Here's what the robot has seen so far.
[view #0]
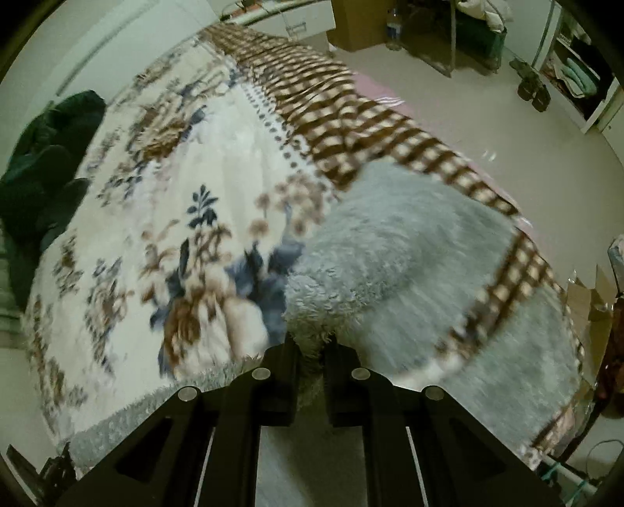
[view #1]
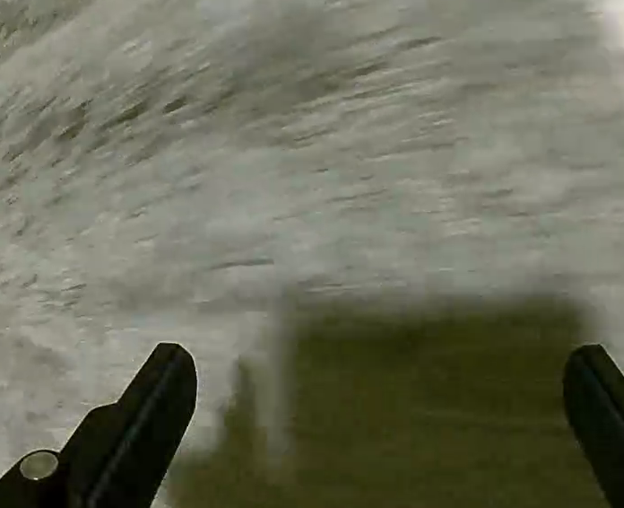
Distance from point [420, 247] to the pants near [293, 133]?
0.066 m
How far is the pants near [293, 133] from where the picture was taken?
0.208 m
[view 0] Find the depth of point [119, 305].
0.221 m
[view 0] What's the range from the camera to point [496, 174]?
0.214 m
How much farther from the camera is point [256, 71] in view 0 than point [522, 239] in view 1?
0.115 m
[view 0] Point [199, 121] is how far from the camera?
0.290 m
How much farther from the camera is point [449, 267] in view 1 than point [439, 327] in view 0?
0.049 m
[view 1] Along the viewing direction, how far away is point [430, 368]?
0.198 m
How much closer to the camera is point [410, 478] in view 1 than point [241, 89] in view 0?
0.088 m
